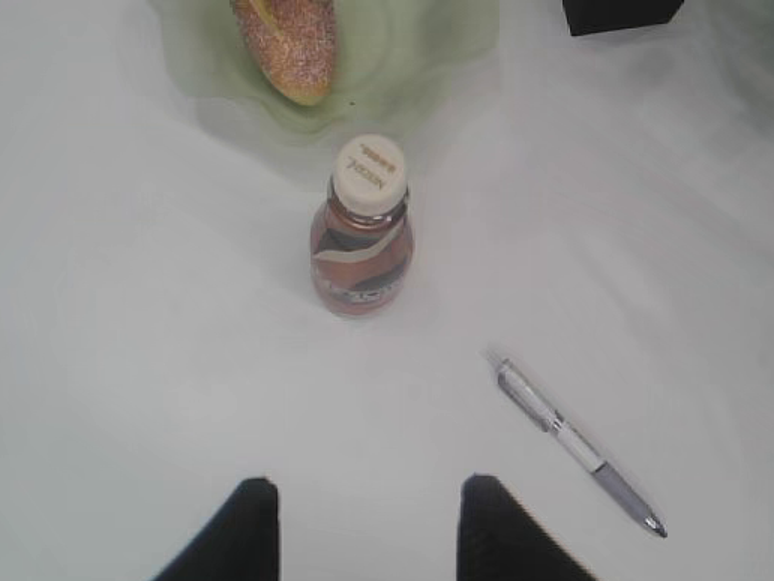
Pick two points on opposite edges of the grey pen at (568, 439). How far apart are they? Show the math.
Real size: about 14.5 cm
Edges: (489, 357), (662, 536)
Size in pixels = sqrt((662 - 489)^2 + (536 - 357)^2) = 249 px
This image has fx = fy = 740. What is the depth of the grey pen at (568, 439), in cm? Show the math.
Distance from the camera = focal length * real size / size in pixels = 740 * 14.5 / 249 = 43.1 cm
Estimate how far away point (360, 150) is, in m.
0.311
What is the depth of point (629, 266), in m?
0.478
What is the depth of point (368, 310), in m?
0.442
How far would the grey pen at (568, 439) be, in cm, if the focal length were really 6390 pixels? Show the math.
Distance from the camera = focal length * real size / size in pixels = 6390 * 14.5 / 249 = 372.1 cm
